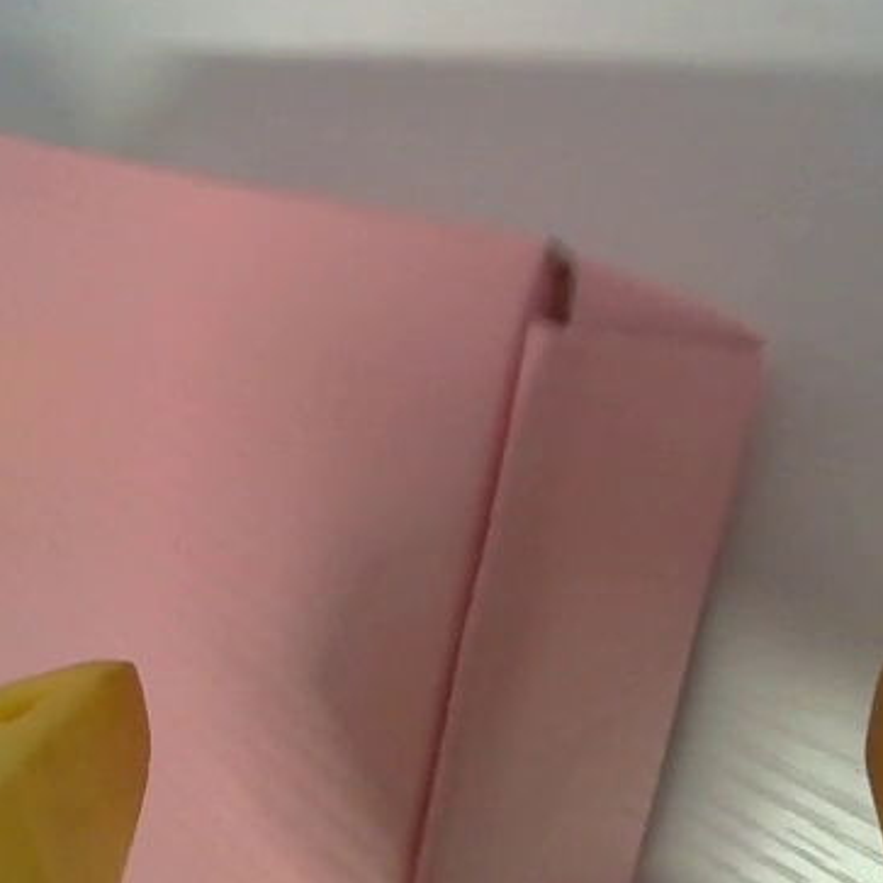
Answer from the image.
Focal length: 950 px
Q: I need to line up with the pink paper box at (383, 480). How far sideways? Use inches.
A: left: 0.6 inches
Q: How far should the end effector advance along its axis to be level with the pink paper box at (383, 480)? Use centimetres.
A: 1.6 centimetres
